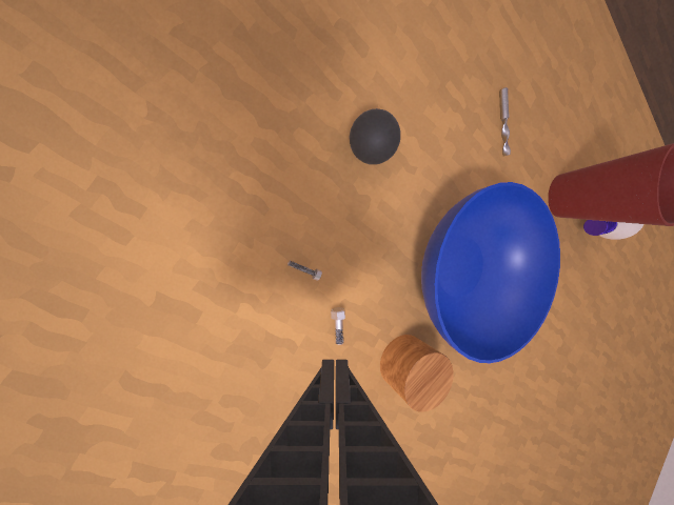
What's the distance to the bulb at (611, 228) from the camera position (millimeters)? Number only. 336
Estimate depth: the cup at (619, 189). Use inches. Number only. 10.6
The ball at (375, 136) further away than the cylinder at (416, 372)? No
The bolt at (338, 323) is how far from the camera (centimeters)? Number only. 22.6
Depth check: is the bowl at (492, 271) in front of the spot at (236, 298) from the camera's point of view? No
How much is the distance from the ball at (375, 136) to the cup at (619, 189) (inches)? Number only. 11.3
